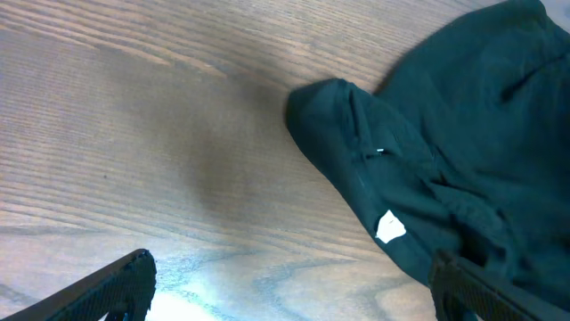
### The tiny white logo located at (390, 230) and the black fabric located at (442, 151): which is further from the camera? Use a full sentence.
Given the tiny white logo located at (390, 230) and the black fabric located at (442, 151), the farther one from the lens is the black fabric.

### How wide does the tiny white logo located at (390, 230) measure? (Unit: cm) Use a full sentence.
The tiny white logo located at (390, 230) is approximately 2.7 cm in width.

